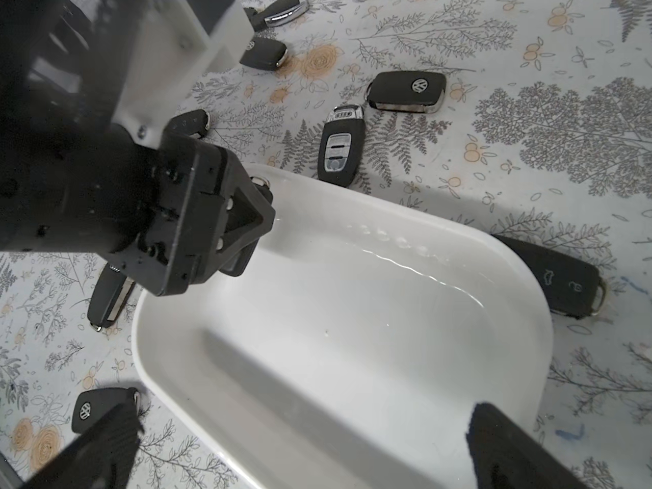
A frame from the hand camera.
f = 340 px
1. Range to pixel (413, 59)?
32.6 cm.
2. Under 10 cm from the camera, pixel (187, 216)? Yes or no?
No.
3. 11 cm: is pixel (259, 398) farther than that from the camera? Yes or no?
Yes.
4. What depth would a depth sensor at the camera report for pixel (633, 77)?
25.5 cm.
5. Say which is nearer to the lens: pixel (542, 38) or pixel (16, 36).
Pixel (16, 36).
